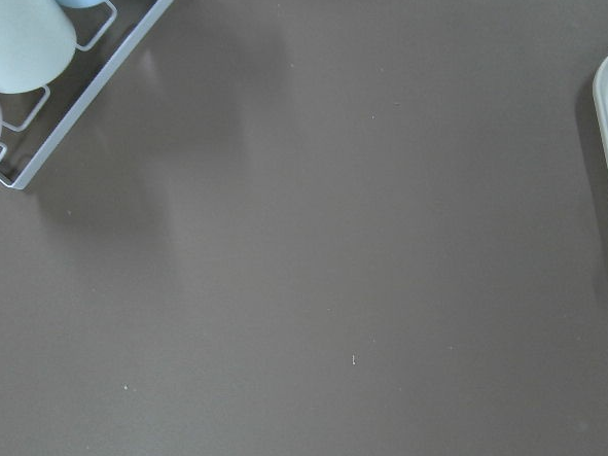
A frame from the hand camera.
Q: Where along the depth axis is the spot at x=549, y=452, counting from the camera? Answer in metres. Number only.
A: 0.363
Q: In three-dimensional space, how far apart are the spot at x=567, y=419 and the spot at x=549, y=452? Answer in metres. Number only.
A: 0.028
Q: Between the spot at x=537, y=39 and the spot at x=393, y=371, what's the distance? Answer in metres. Number only.
A: 0.287
Q: Depth estimate for the spot at x=537, y=39, please. Answer in metres. Number only.
A: 0.388
Q: is the spot at x=134, y=142 further away than 0.9 m from cam
Write 1 for yes and 0 for no.
A: 0
Q: Please tell me the depth of the spot at x=133, y=434 as seen from the camera. Answer in metres. Number only.
A: 0.384
Q: Give me the depth of the spot at x=387, y=32. Answer in metres. Number only.
A: 0.396
